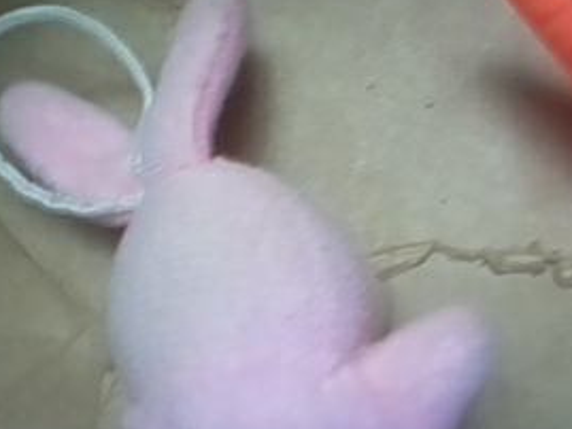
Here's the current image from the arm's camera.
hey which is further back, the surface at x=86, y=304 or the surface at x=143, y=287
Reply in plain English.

Of the surface at x=86, y=304 and the surface at x=143, y=287, the one sitting further away is the surface at x=86, y=304.

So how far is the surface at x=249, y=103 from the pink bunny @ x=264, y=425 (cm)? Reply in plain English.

The distance of the surface at x=249, y=103 from the pink bunny @ x=264, y=425 is about 6.0 cm.

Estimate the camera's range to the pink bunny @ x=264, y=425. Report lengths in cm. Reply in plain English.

From the viewpoint of this photo, the pink bunny @ x=264, y=425 is 7.8 cm away.

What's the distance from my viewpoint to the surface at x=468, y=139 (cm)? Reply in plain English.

From the lens, the surface at x=468, y=139 is about 11.7 cm away.

